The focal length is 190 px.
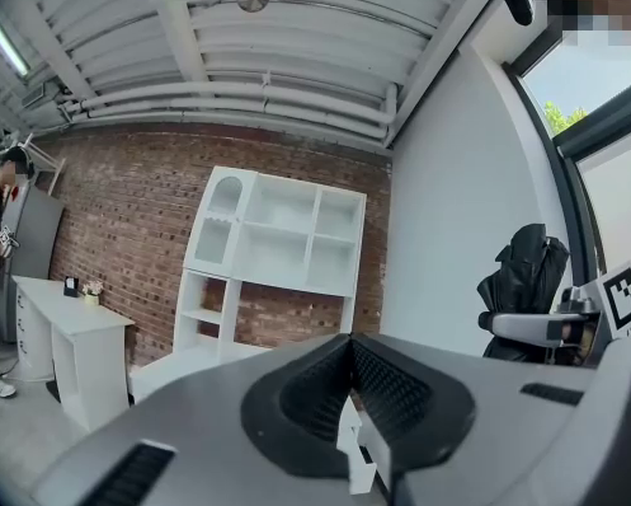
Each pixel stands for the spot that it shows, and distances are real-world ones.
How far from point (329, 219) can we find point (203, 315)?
1013mm

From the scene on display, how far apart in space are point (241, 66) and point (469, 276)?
217.5cm

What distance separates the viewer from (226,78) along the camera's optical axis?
1.302 meters

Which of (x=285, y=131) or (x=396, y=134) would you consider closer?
(x=396, y=134)

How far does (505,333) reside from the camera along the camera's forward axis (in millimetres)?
127

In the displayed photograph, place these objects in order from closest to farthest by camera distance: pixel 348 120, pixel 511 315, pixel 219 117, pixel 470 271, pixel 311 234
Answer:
1. pixel 511 315
2. pixel 470 271
3. pixel 311 234
4. pixel 348 120
5. pixel 219 117

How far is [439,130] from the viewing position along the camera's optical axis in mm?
847

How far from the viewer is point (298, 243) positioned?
1.315 metres

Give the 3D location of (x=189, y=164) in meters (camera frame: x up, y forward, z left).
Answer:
(0.727, 1.433, 1.108)

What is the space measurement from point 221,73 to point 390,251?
2.162 m

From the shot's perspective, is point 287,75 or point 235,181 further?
point 287,75

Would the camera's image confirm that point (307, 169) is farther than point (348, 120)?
Yes

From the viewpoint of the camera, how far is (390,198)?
1.485 m

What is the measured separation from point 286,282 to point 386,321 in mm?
749

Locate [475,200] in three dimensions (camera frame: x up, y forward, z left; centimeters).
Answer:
(20.9, 60.5, -65.6)

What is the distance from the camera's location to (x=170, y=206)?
1.378 m

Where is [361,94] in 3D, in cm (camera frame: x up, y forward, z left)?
(136.1, 129.2, -35.5)

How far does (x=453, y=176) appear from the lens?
0.739 meters

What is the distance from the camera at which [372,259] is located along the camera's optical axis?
140.4 cm

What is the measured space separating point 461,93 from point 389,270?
48.66 inches

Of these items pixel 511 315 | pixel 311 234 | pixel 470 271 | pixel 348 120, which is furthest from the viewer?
pixel 348 120

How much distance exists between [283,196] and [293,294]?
69.3 cm

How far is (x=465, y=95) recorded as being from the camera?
60.9 centimetres
